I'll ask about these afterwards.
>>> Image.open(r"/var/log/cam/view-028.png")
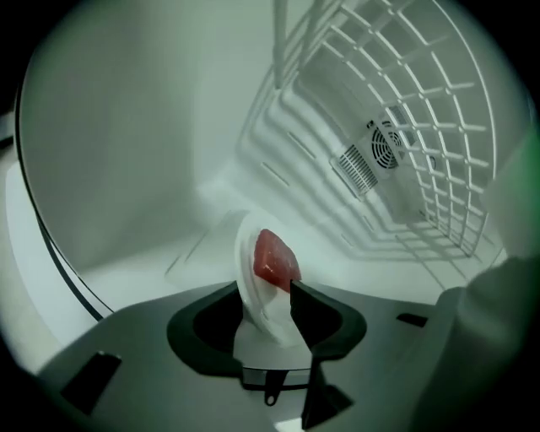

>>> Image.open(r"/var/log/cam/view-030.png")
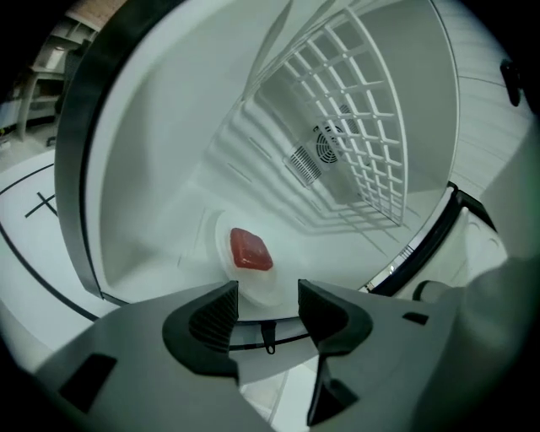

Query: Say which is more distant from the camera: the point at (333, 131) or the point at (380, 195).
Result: point at (380, 195)
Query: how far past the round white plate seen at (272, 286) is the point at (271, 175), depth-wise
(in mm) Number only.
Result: 62
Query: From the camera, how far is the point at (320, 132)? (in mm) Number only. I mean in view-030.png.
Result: 214
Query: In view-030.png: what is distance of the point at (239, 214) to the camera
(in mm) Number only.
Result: 272
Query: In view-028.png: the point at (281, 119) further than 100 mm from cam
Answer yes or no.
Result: yes
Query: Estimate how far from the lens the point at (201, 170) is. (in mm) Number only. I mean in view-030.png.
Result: 202
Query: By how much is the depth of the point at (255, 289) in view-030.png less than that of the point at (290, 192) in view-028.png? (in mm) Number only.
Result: 53
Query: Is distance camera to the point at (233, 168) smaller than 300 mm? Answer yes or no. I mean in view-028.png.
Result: yes
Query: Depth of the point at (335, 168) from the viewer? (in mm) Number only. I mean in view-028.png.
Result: 185
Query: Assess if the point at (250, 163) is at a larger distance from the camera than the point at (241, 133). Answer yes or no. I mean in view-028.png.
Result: yes
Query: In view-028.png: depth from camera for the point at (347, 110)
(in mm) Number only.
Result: 139
